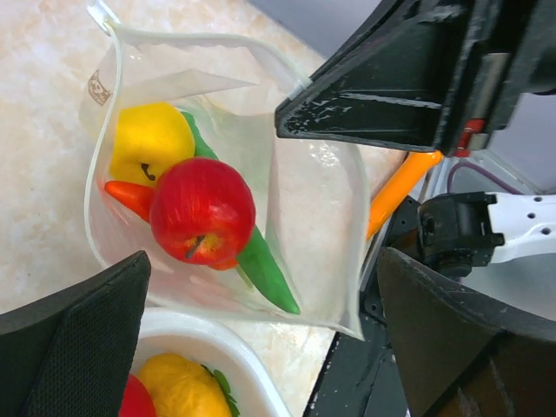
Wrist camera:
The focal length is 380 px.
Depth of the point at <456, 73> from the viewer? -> 16.5 cm
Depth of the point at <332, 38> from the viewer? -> 66.2 cm
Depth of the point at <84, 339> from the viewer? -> 9.1 cm
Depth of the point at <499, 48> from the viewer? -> 16.0 cm
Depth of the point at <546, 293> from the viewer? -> 62.0 cm
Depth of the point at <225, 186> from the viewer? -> 23.2 cm
